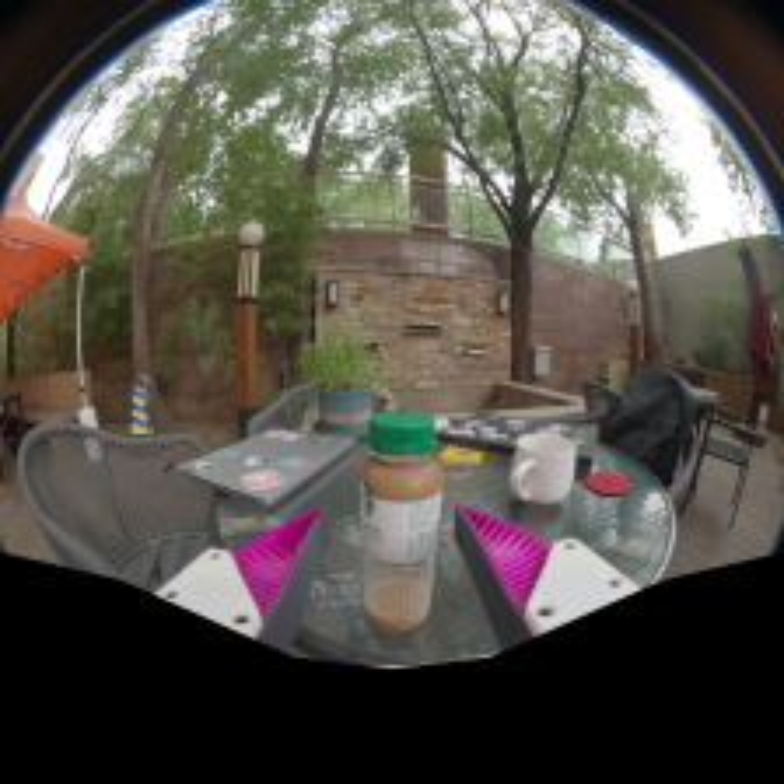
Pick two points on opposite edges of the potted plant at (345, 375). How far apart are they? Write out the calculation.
Physical span ≈ 27.9 cm
Edges: (330, 323), (363, 434)
Span in pixels = √((363 − 330)² + (434 − 323)²) = 116 px
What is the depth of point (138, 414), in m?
2.055
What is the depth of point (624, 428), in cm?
68.7
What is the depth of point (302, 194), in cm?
258.3
